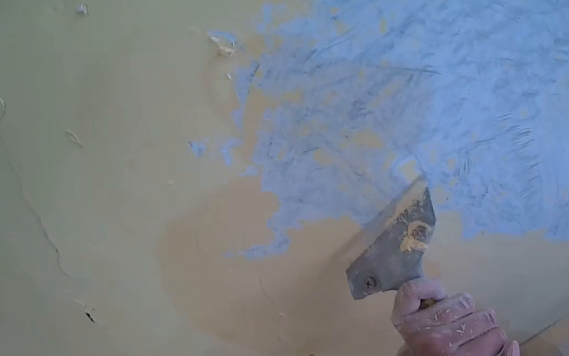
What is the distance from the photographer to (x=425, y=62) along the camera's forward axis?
0.537 feet

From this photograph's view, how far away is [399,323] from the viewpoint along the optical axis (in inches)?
8.64

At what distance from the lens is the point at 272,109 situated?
17.4 cm

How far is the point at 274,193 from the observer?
0.700 ft

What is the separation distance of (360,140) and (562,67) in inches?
6.38

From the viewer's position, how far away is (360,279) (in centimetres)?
25.1

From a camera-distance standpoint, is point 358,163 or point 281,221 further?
point 281,221

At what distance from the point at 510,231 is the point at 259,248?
0.274 meters

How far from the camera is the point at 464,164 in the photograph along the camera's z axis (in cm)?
22.1

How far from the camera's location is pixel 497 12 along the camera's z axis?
0.143m

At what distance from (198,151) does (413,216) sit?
154mm

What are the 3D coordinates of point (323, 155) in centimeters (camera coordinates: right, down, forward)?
(2.3, -1.4, 19.9)

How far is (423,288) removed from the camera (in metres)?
0.207

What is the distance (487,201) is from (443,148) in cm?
9.9

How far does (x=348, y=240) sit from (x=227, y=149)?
12.6cm

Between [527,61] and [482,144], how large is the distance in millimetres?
72

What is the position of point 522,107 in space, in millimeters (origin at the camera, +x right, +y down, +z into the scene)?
(167, -56, 190)

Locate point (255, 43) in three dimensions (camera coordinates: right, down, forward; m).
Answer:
(-0.017, -0.063, 0.149)

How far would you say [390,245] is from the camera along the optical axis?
233mm
